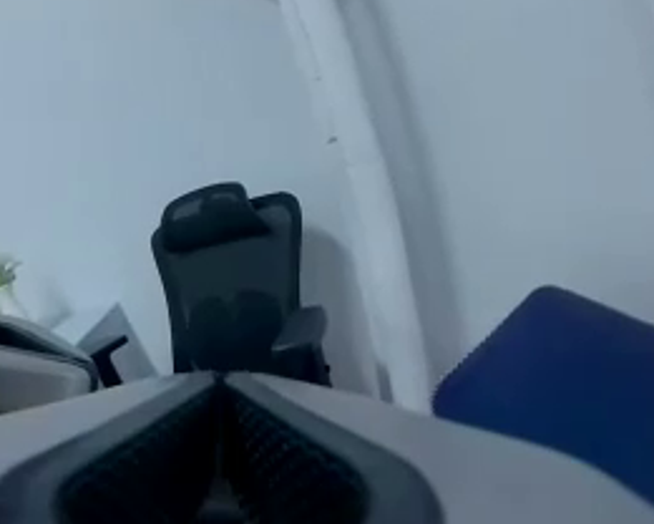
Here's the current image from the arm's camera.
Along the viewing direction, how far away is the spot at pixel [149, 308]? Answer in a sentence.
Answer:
In camera coordinates, the spot at pixel [149, 308] has a depth of 1.287 metres.
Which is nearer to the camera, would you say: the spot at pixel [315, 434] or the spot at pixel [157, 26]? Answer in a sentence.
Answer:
Comparing how far the spot at pixel [315, 434] and the spot at pixel [157, 26] are from the camera, the nearer is the spot at pixel [315, 434].
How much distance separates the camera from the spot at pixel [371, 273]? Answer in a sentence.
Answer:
The spot at pixel [371, 273] has a depth from the camera of 0.905 metres.
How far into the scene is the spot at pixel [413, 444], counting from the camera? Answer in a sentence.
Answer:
The estimated depth of the spot at pixel [413, 444] from the camera is 0.072 metres.
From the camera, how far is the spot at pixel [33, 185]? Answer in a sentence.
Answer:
In camera coordinates, the spot at pixel [33, 185] has a depth of 1.124 metres.
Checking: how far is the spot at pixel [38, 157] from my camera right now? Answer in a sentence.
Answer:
The z-distance from the camera to the spot at pixel [38, 157] is 1.110 metres.
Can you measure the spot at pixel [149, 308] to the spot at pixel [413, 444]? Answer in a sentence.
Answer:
In the real scene, the spot at pixel [149, 308] and the spot at pixel [413, 444] are separated by 1.386 metres, point to point.
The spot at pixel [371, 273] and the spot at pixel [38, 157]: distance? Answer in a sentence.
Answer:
Between the spot at pixel [371, 273] and the spot at pixel [38, 157], the distance is 1.251 metres.
